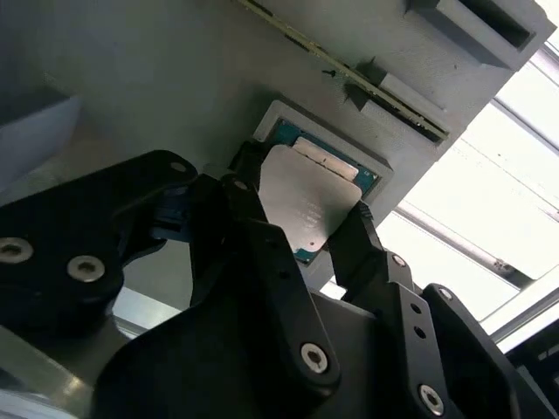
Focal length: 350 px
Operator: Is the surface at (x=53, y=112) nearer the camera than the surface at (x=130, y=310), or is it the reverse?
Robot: The surface at (x=53, y=112).
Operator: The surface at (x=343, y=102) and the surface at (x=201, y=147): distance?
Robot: About 6.2 cm.
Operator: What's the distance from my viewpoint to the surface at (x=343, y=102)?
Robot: About 13.6 cm.
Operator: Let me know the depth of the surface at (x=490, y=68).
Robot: About 12.8 cm.
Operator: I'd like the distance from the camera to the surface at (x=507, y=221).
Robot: About 17.2 cm.
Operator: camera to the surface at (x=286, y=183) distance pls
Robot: About 14.1 cm.
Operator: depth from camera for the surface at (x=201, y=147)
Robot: About 14.7 cm.
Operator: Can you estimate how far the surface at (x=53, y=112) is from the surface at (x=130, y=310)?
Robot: About 12.6 cm.
